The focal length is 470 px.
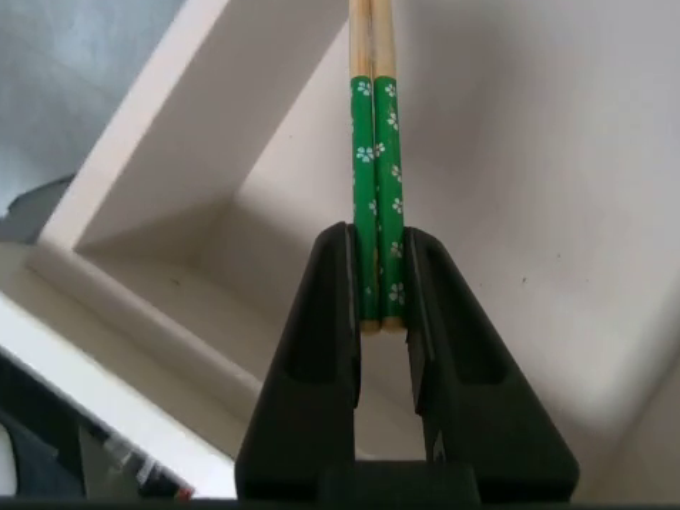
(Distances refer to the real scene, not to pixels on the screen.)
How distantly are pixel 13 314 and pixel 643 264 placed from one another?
1.186 feet

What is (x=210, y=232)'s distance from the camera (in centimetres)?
34.8

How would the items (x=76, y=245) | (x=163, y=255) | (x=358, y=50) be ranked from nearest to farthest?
(x=358, y=50)
(x=76, y=245)
(x=163, y=255)

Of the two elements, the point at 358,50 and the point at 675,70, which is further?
the point at 675,70

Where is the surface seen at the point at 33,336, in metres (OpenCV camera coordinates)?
(-0.111, 0.030, 0.170)

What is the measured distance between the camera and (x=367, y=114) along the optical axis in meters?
0.151

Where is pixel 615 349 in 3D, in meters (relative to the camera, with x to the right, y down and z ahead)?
(0.192, 0.066, 0.325)

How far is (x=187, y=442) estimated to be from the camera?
0.542 ft

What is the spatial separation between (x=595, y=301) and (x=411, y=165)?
16.1cm

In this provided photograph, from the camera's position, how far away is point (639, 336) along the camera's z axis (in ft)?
1.058

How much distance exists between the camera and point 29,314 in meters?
0.172

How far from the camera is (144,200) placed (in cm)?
25.1

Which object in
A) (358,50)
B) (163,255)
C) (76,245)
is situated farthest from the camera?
(163,255)

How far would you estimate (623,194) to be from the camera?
0.323 m

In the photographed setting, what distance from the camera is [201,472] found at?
16.4cm

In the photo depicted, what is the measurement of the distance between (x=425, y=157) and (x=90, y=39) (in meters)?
0.719

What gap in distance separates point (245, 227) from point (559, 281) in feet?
0.750

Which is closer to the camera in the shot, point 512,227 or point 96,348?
point 96,348

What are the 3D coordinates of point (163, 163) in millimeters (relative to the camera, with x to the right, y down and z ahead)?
(-92, -48, 246)

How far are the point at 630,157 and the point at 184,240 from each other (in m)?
0.312

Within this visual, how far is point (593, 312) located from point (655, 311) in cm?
4.0

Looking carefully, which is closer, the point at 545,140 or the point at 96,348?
the point at 96,348

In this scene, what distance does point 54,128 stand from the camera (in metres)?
0.786
